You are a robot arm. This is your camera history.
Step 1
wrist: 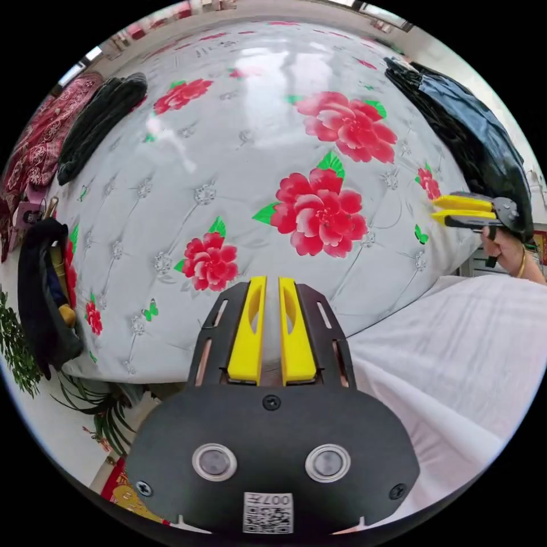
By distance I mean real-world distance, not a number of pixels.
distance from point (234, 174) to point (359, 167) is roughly 23.8 centimeters
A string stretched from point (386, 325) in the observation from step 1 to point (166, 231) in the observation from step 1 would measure 45.4 centimeters.
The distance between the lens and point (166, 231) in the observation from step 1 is 24.9 centimeters.
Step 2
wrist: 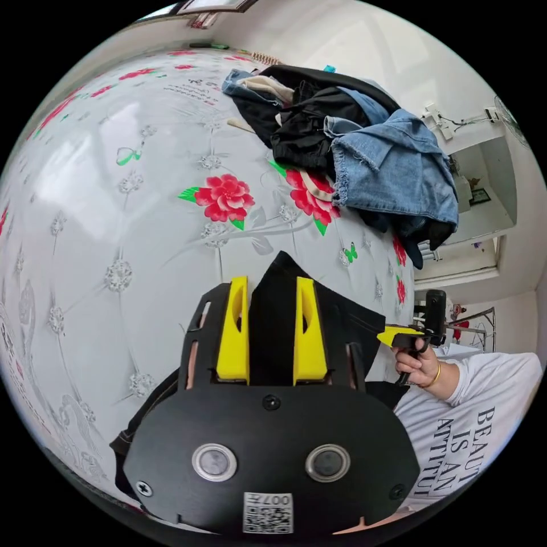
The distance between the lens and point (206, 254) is 21.0 centimeters.
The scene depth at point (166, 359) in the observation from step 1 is 26.4 centimeters.
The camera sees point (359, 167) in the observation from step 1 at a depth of 24.2 centimeters.
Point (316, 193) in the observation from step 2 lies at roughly 34.3 centimeters from the camera.
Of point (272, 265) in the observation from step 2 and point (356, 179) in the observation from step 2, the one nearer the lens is point (272, 265) in the observation from step 2.
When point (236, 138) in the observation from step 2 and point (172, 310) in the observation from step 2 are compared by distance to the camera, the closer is point (172, 310) in the observation from step 2.
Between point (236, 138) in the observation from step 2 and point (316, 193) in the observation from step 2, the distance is 22.9 centimeters.
